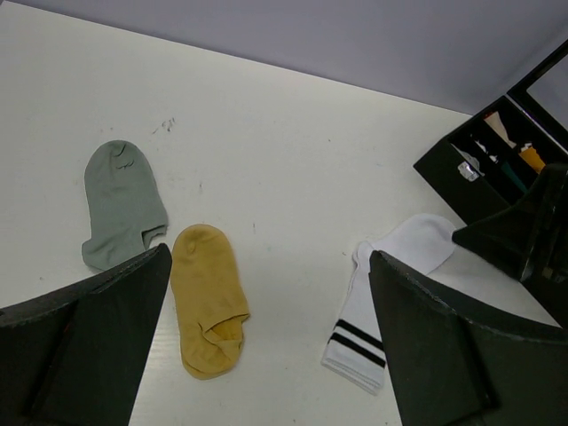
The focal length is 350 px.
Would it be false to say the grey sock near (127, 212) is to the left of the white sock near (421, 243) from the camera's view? no
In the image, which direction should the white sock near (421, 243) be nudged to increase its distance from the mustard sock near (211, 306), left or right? right
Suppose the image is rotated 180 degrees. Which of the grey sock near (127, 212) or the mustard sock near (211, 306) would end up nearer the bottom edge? the grey sock
